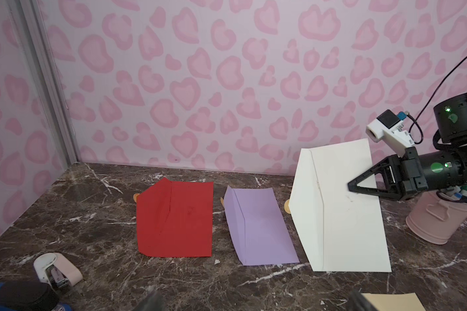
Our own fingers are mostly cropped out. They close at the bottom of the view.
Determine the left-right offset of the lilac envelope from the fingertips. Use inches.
right by 0.8
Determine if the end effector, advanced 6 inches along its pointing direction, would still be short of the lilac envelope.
yes
